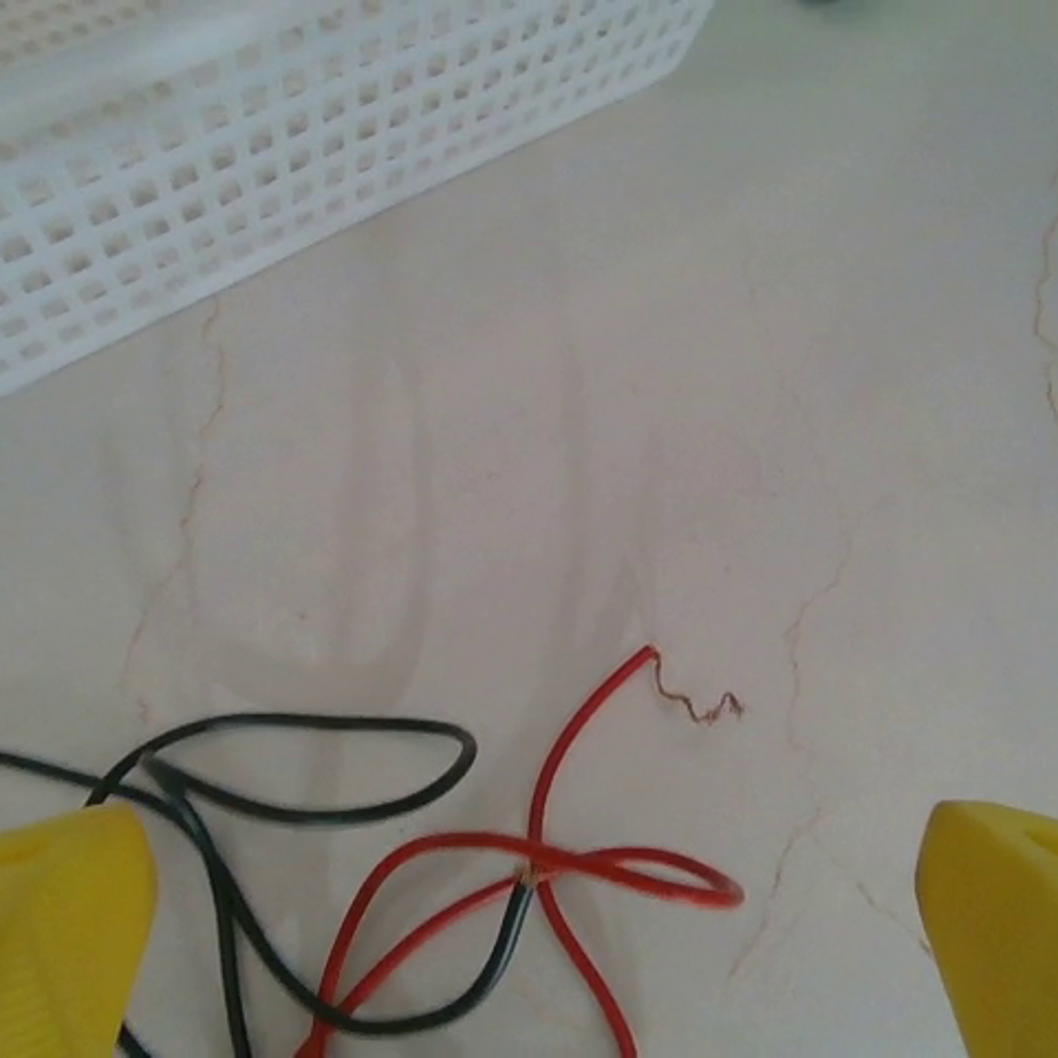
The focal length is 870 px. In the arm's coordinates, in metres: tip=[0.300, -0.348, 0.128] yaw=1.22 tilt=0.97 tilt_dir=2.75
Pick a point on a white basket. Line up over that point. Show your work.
White basket: pixel (45, 175)
Where the gripper would land: (507, 936)
Error right in the image: about -0.098 m
Error up in the image: about 0.136 m
Image right, in the arm's axes = (cos(yaw), sin(yaw)) = (cos(1.22), sin(1.22)) = (0.344, 0.939)
Image up, in the arm's axes = (-sin(yaw), cos(yaw)) = (-0.939, 0.344)
Move = error right * image right + error up * image up = -0.098 * (0.344, 0.939) + 0.136 * (-0.939, 0.344) = (-0.161, -0.045) m
Goal = tip + move = (0.300, -0.348) + (-0.161, -0.045) = (0.139, -0.393) m
Length of the move = sqrt((-0.161)^2 + (-0.045)^2) = 0.167 m
Lined up before the move (within 0.02 m)? 0.167 >= 0.02, so no
